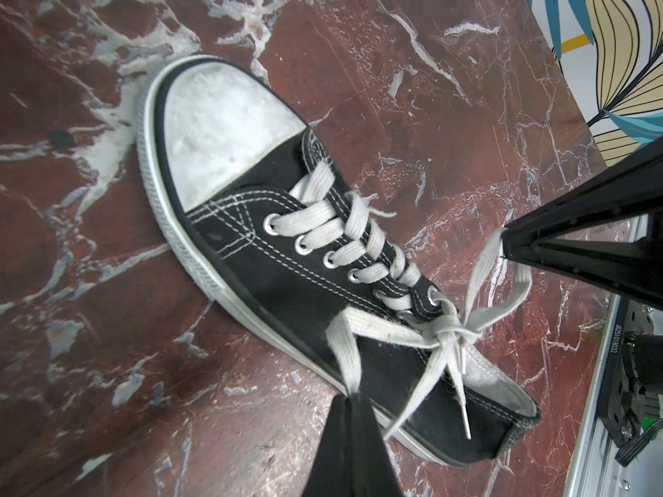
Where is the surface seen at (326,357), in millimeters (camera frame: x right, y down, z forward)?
(-2, 50, 138)

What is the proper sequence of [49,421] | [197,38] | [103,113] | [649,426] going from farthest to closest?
[649,426] > [197,38] > [103,113] > [49,421]

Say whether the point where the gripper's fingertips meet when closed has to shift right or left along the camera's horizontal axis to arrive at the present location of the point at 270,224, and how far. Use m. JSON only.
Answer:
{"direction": "left", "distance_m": 0.034}

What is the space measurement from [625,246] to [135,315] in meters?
0.239

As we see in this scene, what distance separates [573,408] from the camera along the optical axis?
269 mm

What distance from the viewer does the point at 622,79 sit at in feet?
1.355

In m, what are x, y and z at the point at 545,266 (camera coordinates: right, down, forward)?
(0.110, 0.008, 0.136)

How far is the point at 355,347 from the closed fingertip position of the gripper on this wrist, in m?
0.019

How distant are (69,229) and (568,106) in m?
0.585

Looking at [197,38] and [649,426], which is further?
[649,426]

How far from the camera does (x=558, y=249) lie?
13.5cm

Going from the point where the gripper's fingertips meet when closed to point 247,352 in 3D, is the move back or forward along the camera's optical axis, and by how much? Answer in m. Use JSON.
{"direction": "forward", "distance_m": 0.052}

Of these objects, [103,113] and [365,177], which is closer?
[103,113]

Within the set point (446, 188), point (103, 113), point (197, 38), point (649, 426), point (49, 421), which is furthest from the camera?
point (649, 426)

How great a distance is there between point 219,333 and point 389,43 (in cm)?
25.3

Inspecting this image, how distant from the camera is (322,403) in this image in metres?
0.159

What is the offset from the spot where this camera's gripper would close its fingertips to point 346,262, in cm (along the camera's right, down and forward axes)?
(0.1, -4.3, 4.4)

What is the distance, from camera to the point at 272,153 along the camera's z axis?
12.9cm

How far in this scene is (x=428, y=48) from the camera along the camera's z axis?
265mm

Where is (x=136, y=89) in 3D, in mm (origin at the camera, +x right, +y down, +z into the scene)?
(-98, -75, 147)

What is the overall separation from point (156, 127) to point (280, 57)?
0.356 feet

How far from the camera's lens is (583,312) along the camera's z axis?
31.2 centimetres

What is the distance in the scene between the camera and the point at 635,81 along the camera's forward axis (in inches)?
15.93

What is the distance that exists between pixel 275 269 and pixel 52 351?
9.0 cm

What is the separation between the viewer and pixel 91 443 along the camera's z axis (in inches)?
4.61

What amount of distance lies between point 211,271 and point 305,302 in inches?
1.75
